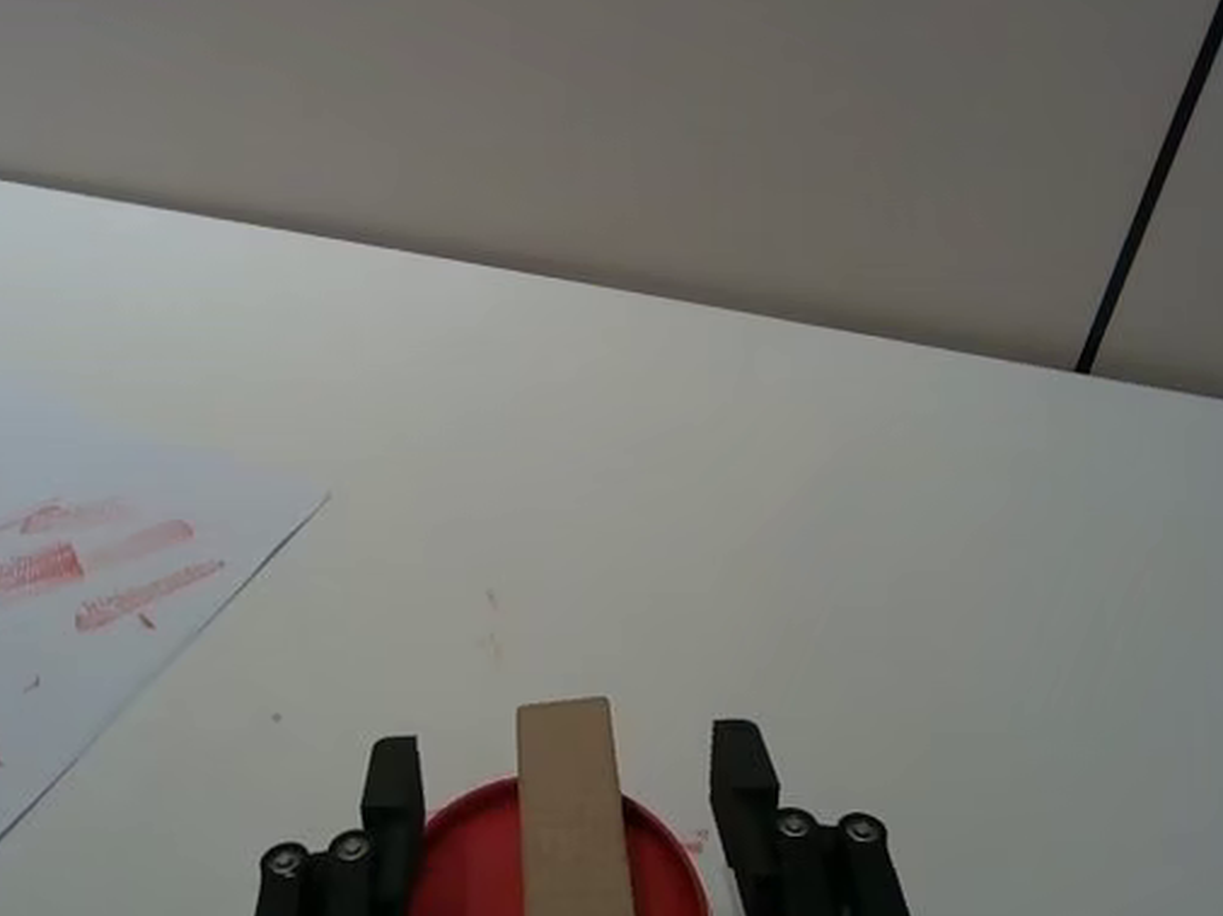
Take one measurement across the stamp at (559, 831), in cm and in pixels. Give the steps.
Actual span ≈ 1.6 cm
Endpoints: (522, 835), (623, 826)
Apparent span = √((623 − 522)² + (835 − 826)²) = 101 px
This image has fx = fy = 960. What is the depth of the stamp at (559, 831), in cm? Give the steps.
Depth = focal length × actual span / apparent span = 960 × 1.6 / 101 = 15.2 cm
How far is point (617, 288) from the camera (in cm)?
39.3
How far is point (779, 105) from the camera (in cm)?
31.5
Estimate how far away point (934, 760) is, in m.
0.226
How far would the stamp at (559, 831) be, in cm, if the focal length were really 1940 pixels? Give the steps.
Depth = focal length × actual span / apparent span = 1940 × 1.6 / 101 = 30.7 cm
